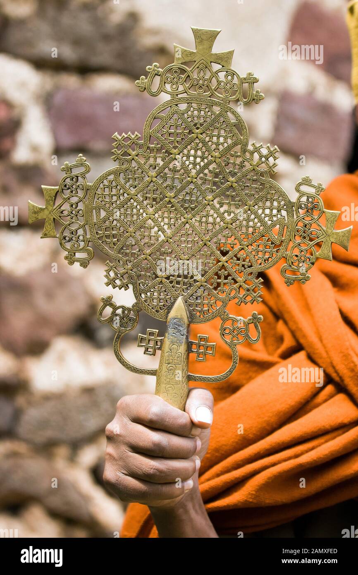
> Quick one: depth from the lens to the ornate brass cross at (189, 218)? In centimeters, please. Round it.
62 cm
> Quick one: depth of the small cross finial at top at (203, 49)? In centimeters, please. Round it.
61 cm
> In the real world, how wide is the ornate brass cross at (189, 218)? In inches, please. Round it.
10 in
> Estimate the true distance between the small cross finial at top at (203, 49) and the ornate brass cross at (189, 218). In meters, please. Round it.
0.13 m
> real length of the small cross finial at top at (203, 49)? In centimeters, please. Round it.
5 cm
